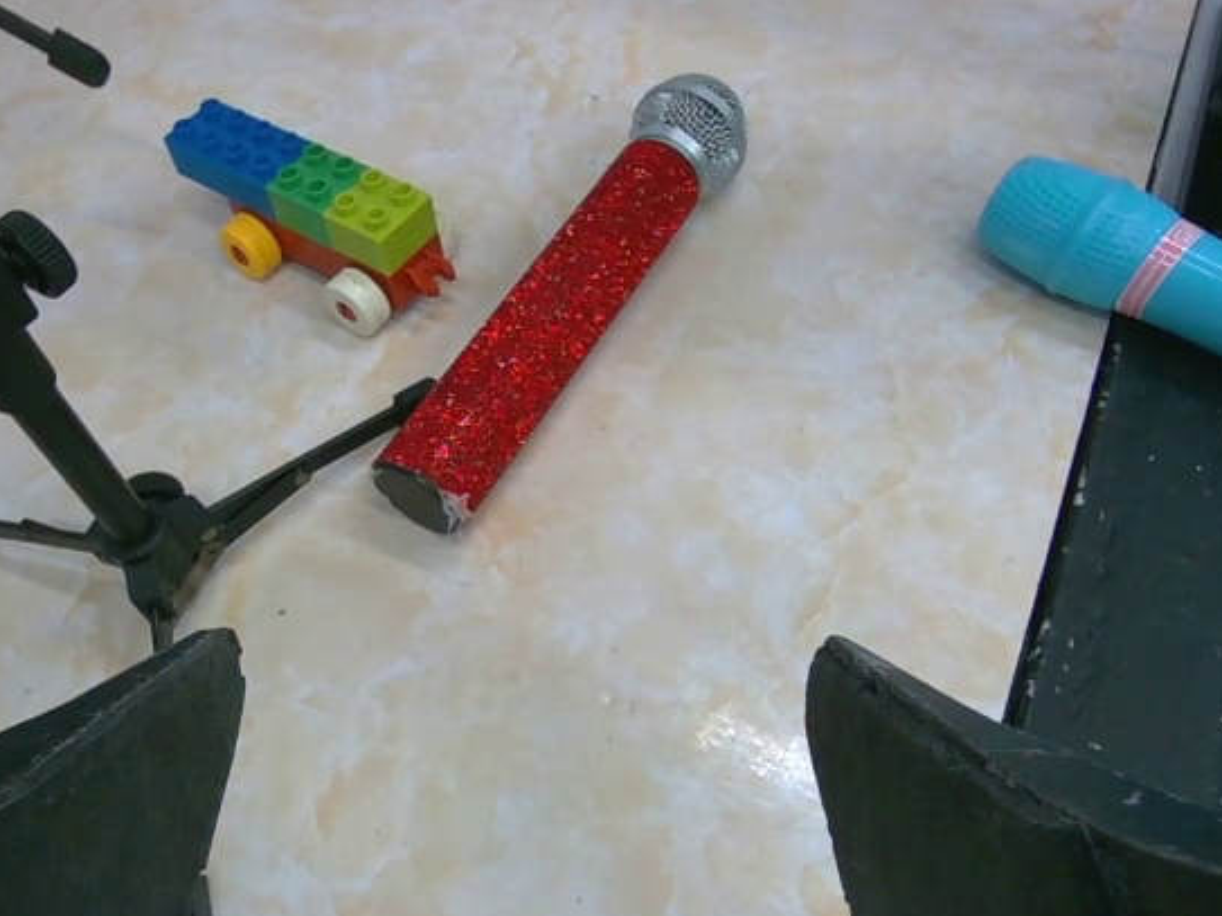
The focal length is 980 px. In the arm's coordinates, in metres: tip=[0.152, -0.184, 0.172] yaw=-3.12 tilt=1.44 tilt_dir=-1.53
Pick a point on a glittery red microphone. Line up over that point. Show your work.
Glittery red microphone: at (460, 439)
Where the gripper would land: (581, 902)
Offset right in the picture ≈ -0.034 m
Offset up in the picture ≈ 0.146 m
Picture right, in the arm's axes = (cos(yaw), sin(yaw)) = (cos(-3.12), sin(-3.12)) = (-1.000, -0.022)
Picture up, in the arm's axes = (-sin(yaw), cos(yaw)) = (0.022, -1.000)
Move = offset right × picture right + offset up × picture up = -0.034 × (-1.000, -0.022) + 0.146 × (0.022, -1.000) = (0.037, -0.145) m
Target = tip + move = (0.152, -0.184) + (0.037, -0.145) = (0.189, -0.329) m
Distance to move = √(0.037² + (-0.145)²) = 0.150 m
Lined up before moving (within 0.02 m)? 0.150 ≥ 0.02, so no
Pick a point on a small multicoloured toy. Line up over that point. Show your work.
Small multicoloured toy: at (327, 214)
Where the gripper would land: (581, 902)
Offset right in the picture ≈ -0.088 m
Offset up in the picture ≈ 0.252 m
Picture right, in the arm's axes = (cos(yaw), sin(yaw)) = (cos(-3.12), sin(-3.12)) = (-1.000, -0.022)
Picture up, in the arm's axes = (-sin(yaw), cos(yaw)) = (0.022, -1.000)
Move = offset right × picture right + offset up × picture up = -0.088 × (-1.000, -0.022) + 0.252 × (0.022, -1.000) = (0.094, -0.250) m
Target = tip + move = (0.152, -0.184) + (0.094, -0.250) = (0.246, -0.434) m
Distance to move = √(0.094² + (-0.250)²) = 0.267 m
Lined up before moving (within 0.02 m)? 0.267 ≥ 0.02, so no
